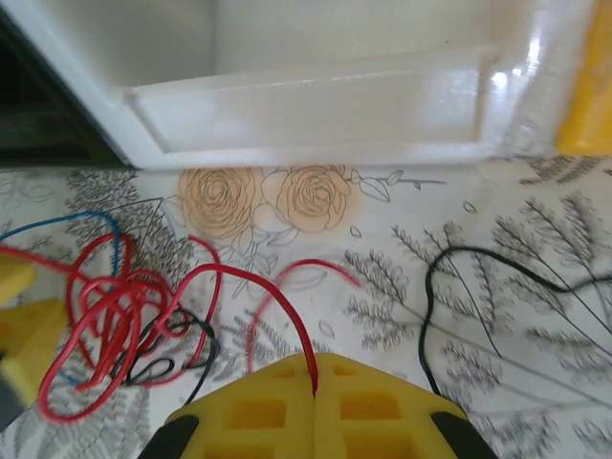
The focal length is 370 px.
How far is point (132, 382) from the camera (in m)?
0.17
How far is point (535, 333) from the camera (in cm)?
11.1
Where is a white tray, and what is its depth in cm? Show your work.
Position in the image: (316, 96)
Edges: (67, 84), (573, 84)
Span in pixels = 573 - 67 = 506 px
Actual span ≈ 12.0 cm
Distance from the camera = focal length × actual span / span in pixels = 370 × 12.0 / 506 = 8.8 cm
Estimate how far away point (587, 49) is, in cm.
6.2
